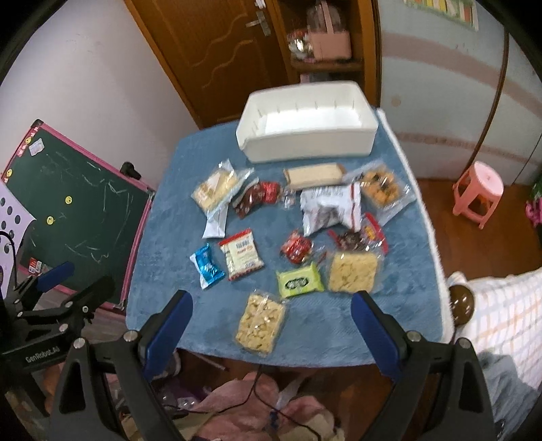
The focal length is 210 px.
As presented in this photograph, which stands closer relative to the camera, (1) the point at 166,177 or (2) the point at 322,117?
(2) the point at 322,117

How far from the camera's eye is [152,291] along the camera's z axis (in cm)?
40.2

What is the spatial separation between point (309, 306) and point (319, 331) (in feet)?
0.149

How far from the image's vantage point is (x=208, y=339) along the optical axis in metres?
0.328

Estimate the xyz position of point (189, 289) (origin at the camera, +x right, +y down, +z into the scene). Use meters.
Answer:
(-0.164, 0.111, 0.383)

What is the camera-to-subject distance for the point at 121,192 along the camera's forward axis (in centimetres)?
65.4

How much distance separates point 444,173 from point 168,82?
6.803 ft

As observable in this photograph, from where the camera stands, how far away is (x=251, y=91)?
4.262 feet

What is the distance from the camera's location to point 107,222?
0.596 meters

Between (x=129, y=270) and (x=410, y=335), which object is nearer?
(x=410, y=335)

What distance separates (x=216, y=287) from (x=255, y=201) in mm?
183

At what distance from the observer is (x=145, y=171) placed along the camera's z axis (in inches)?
42.15

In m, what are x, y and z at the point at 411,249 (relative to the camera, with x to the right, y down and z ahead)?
(0.247, 0.028, 0.306)

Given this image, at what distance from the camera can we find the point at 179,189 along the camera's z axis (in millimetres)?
525

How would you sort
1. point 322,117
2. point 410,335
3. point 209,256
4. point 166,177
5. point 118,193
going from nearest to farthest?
point 410,335 < point 209,256 < point 322,117 < point 166,177 < point 118,193

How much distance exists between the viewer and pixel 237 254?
374 millimetres

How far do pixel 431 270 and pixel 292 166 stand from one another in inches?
14.27

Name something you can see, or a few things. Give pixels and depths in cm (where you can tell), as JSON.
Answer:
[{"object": "pink stool", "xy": [479, 192]}, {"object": "puffed-snack pack", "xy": [260, 321], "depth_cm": 29.7}]
